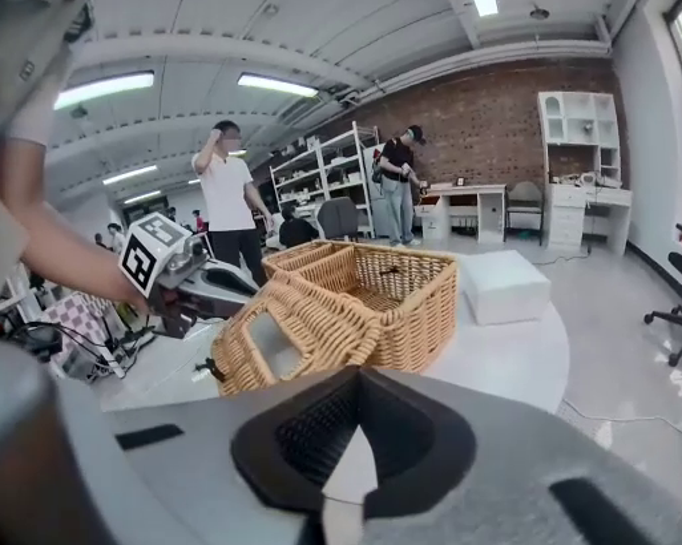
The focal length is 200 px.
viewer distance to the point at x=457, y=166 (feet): 8.5
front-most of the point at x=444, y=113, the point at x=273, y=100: point at x=444, y=113
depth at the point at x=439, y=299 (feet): 0.6
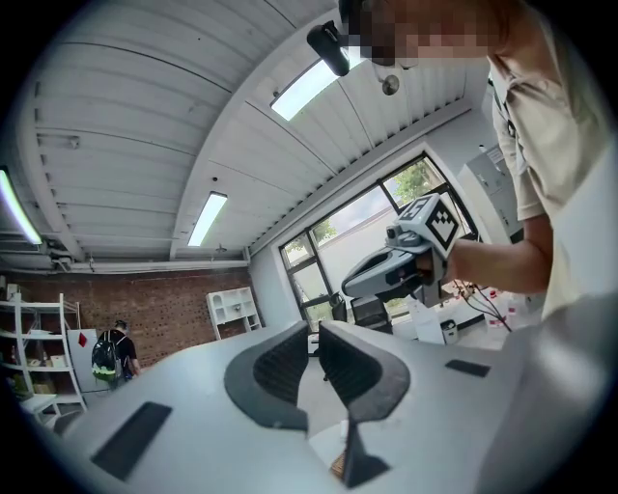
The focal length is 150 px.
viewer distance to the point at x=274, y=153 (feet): 5.0
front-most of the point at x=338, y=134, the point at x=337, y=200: point at x=338, y=134
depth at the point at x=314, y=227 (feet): 10.0
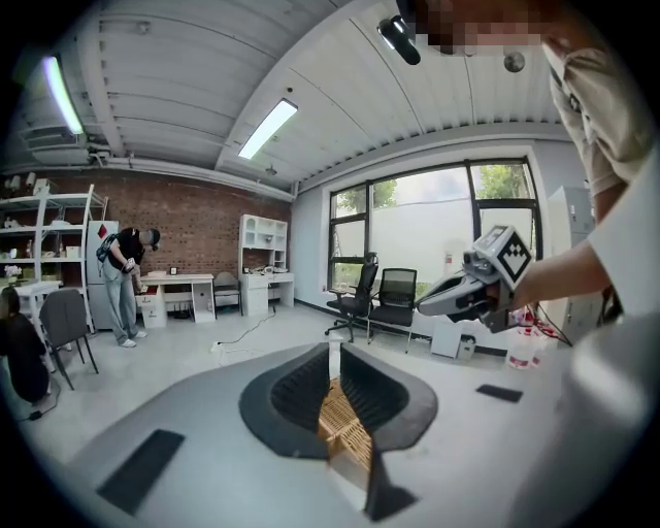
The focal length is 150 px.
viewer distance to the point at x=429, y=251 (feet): 7.0
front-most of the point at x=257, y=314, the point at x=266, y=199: point at x=257, y=314
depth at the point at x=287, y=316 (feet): 9.0
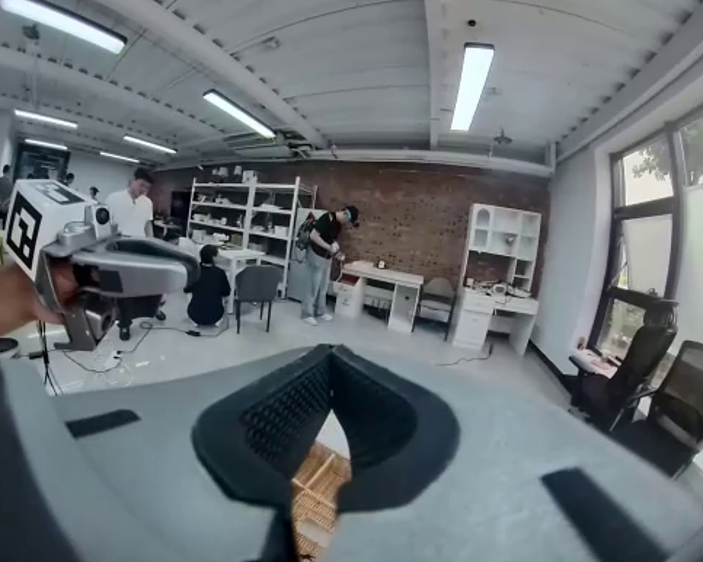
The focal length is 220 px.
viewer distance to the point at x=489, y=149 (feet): 9.1
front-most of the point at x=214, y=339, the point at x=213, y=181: point at x=214, y=339
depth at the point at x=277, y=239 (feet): 12.7
